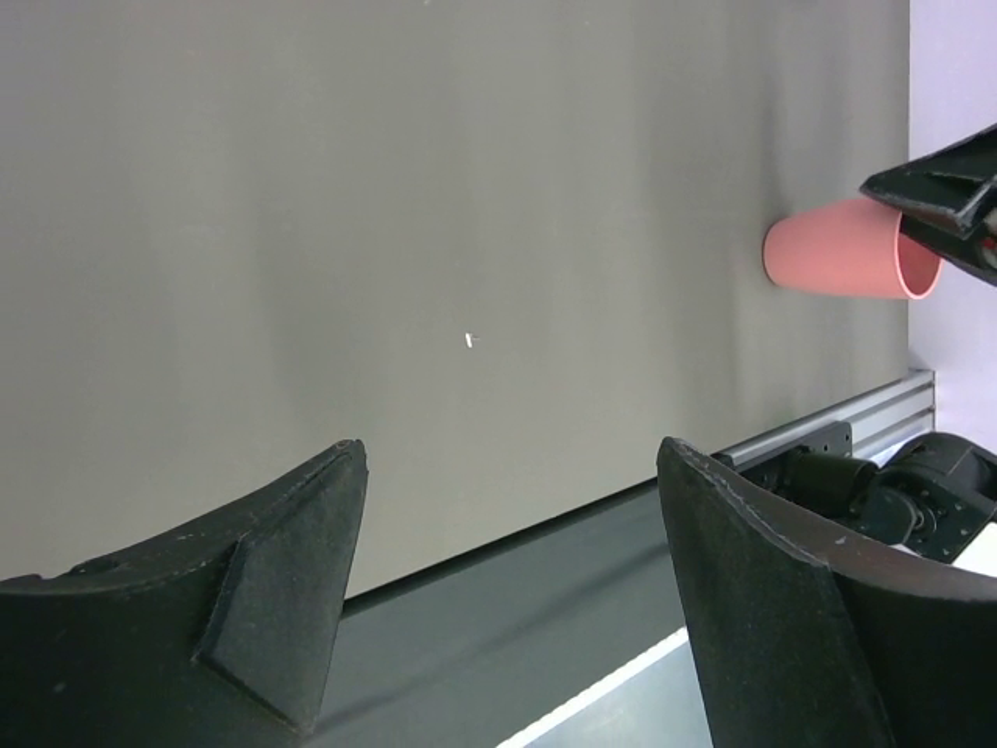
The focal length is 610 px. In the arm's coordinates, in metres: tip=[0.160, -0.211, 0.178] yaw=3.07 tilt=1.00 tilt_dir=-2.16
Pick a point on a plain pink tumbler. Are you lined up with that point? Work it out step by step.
Plain pink tumbler: pixel (846, 248)
Where the gripper would land if lowered vertically: (299, 402)
Offset right in the image: about 0.361 m
Offset up in the image: about 0.093 m
Image right, in the arm's axes = (cos(yaw), sin(yaw)) = (cos(3.07), sin(3.07)) = (-0.997, 0.072)
Image up, in the arm's axes = (-sin(yaw), cos(yaw)) = (-0.072, -0.997)
Move = offset right * image right + offset up * image up = 0.361 * (-0.997, 0.072) + 0.093 * (-0.072, -0.997) = (-0.367, -0.067) m
New position = tip + move = (0.160, -0.211) + (-0.367, -0.067) = (-0.207, -0.278) m
Length of the move = sqrt((-0.367)^2 + (-0.067)^2) = 0.373 m
Lined up (within 0.02 m)? 0.373 >= 0.02, so no
